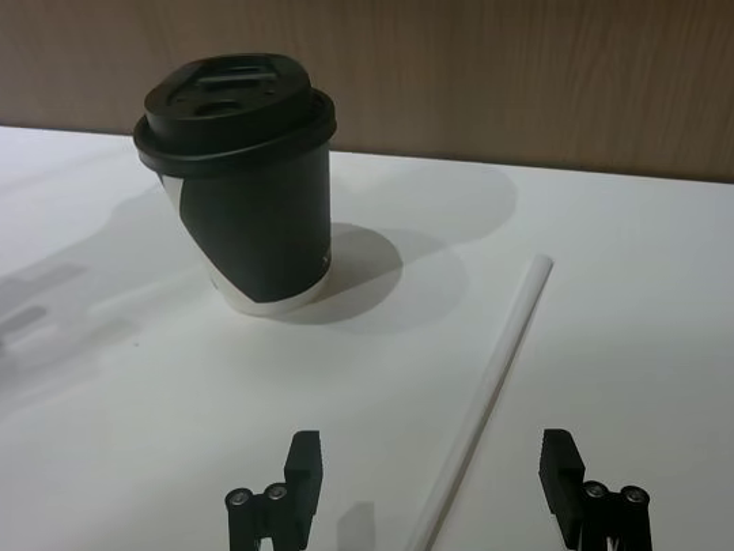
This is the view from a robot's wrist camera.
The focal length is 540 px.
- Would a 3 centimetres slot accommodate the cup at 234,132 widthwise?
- Nope
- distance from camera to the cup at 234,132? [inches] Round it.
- 8 inches
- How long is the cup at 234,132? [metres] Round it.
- 0.12 metres
